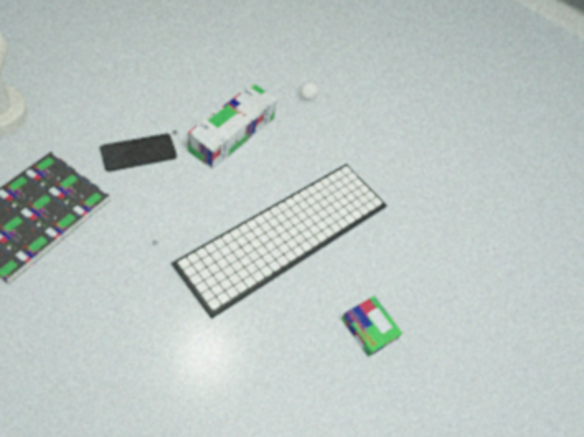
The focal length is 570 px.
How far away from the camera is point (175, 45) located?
1.37 metres

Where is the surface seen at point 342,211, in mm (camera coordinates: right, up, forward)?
(101, 13, 1147)

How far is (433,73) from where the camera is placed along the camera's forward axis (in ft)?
4.76

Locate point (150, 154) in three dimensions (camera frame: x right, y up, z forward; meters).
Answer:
(-0.289, 0.132, 1.165)

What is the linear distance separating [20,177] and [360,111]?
74.3 cm

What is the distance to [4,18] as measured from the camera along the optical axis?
1.33 metres

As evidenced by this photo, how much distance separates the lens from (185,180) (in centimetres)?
115.2

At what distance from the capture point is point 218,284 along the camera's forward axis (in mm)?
1018

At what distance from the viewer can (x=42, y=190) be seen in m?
1.07

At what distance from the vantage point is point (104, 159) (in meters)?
1.14

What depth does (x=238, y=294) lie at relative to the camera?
3.336 ft

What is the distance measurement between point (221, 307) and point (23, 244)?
366 millimetres

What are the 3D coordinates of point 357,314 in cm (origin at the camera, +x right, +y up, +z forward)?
(11.5, -16.8, 101.3)

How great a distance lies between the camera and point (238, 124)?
3.837 ft
